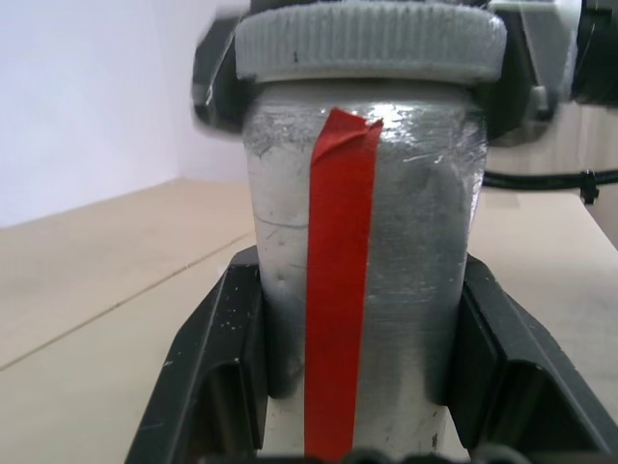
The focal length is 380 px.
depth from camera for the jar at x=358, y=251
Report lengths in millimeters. 59 millimeters
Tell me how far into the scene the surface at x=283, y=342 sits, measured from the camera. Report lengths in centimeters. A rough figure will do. 7 centimeters
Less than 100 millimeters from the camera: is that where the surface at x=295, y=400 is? yes
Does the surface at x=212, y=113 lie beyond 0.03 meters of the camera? yes
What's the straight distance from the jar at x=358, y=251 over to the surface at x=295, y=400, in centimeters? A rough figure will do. 3 centimeters
